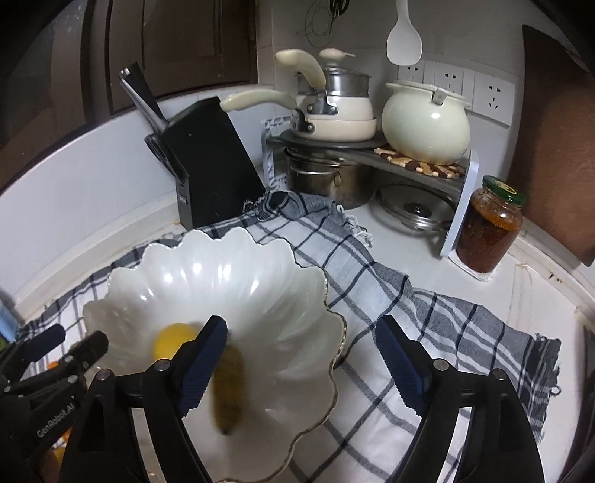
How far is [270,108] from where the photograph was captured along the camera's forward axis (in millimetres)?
408

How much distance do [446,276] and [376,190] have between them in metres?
0.239

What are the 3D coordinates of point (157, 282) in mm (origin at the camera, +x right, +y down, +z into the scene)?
(-186, 34, 255)

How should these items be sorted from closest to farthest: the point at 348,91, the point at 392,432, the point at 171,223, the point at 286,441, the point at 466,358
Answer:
the point at 286,441
the point at 392,432
the point at 466,358
the point at 348,91
the point at 171,223

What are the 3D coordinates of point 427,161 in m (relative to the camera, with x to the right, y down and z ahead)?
(0.200, -0.149, 0.303)

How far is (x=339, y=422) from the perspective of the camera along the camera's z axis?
0.546 ft

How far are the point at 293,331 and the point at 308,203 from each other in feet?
0.795

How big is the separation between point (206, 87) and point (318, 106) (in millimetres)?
279

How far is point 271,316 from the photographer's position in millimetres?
247

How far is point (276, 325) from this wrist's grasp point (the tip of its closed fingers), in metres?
0.121

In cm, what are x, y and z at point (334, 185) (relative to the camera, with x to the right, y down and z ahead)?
(6.1, -12.8, 40.1)

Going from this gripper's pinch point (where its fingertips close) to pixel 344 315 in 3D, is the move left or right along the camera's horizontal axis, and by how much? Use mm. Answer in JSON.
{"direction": "right", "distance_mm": 49}

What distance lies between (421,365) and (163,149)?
0.370 meters

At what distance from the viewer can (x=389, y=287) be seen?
10.77 inches

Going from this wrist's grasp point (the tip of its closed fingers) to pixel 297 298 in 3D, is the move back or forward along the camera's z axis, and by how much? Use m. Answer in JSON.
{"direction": "forward", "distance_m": 0.106}

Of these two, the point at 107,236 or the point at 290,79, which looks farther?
the point at 290,79

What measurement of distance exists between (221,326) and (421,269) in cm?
31.2

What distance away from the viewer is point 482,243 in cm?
27.5

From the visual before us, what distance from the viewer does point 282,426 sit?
143 mm

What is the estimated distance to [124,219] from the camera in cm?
35.3

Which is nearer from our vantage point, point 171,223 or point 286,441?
point 286,441

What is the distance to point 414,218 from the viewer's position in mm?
330

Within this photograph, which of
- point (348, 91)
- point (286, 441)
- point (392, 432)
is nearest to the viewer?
point (286, 441)

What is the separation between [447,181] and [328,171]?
205mm

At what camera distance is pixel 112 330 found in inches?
7.65

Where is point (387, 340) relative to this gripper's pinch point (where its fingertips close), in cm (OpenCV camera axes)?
(3.8, 0.2, -3.5)

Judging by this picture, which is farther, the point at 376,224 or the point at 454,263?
the point at 376,224
